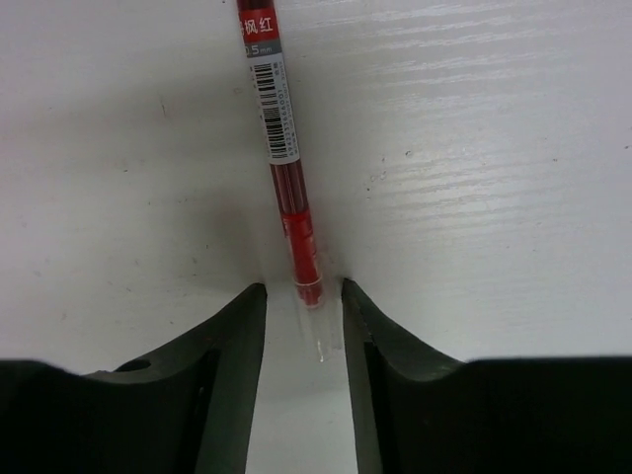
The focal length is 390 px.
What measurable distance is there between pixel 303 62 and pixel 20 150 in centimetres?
9.6

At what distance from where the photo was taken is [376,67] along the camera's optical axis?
0.360 feet

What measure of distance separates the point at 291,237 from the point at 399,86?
0.187ft

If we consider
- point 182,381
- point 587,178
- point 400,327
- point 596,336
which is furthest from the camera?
point 596,336

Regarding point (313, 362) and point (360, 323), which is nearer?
point (360, 323)

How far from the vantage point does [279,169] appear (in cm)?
11.8

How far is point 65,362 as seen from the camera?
0.176 meters

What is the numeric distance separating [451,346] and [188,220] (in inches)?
4.66

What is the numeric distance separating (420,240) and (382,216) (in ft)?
0.055

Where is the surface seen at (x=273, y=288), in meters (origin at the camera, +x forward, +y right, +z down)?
(0.151, -0.017, 0.019)

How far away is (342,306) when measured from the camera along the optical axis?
0.155 metres

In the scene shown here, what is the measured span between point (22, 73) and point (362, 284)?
0.128 metres

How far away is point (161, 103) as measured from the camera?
0.116 metres

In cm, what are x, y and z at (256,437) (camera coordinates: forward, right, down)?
(20.2, -3.2, 10.4)

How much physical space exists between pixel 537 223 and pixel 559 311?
0.146ft

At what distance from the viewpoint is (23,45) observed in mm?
109

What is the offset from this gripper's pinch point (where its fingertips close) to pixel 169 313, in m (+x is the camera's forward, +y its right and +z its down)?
(0.010, -0.056, 0.011)

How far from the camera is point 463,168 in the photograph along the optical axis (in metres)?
0.124

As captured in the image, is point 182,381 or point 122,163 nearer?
point 182,381

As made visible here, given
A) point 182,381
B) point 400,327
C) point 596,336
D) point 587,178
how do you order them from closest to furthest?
point 182,381 → point 400,327 → point 587,178 → point 596,336

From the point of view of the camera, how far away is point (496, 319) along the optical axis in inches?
6.18

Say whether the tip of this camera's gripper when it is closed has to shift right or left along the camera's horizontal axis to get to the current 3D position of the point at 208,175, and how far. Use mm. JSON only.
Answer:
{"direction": "left", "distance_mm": 31}

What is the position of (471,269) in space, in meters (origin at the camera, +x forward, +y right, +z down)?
(0.144, 0.057, 0.011)

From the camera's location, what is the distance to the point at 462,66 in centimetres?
10.9

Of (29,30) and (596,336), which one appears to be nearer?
(29,30)

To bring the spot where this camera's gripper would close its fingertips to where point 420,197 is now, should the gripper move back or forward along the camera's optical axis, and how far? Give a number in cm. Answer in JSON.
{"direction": "back", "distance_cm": 1.9}

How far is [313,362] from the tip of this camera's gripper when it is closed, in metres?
0.042
